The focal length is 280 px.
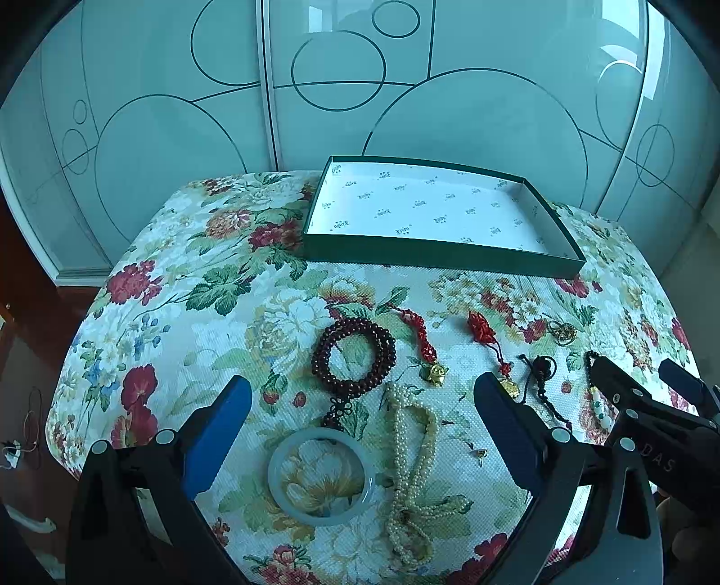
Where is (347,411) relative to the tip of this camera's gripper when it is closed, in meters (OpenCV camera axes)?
(-0.011, 0.044, 0.055)

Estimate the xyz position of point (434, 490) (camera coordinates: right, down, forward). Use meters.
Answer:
(0.047, 0.126, 0.148)

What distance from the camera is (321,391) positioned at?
194mm

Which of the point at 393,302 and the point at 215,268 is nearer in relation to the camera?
the point at 393,302

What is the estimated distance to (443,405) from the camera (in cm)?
18.8

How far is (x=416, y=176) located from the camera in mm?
399

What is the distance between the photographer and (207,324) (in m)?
0.227

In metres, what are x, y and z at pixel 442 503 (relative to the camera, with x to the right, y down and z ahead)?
(0.052, 0.134, 0.141)

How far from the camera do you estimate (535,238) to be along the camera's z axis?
0.324 m

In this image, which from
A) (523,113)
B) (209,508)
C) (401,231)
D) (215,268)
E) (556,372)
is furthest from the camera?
(523,113)

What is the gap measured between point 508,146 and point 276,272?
44.9cm

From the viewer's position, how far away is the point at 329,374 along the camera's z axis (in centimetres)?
19.4

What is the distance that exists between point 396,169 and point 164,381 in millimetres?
411

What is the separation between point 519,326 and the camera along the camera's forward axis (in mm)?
234

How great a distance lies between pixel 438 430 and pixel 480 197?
351mm

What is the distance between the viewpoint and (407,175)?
399 millimetres

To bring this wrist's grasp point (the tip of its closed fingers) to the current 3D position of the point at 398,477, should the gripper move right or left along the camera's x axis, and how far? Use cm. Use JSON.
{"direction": "right", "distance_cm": 2.4}

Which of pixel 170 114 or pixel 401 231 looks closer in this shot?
pixel 401 231

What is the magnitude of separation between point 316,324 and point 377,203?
202 millimetres

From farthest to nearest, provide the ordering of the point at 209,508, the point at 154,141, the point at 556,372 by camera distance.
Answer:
1. the point at 154,141
2. the point at 556,372
3. the point at 209,508

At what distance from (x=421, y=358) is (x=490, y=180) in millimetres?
344

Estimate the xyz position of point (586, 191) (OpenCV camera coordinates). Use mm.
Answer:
(496, -243, 425)

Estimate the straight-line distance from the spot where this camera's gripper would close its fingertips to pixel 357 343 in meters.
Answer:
0.090

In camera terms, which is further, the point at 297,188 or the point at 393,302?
the point at 297,188

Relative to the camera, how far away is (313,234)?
0.250 meters

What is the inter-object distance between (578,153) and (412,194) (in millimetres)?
388

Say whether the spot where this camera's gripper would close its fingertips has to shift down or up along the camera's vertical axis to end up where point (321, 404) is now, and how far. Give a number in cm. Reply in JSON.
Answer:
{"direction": "down", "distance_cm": 4.0}
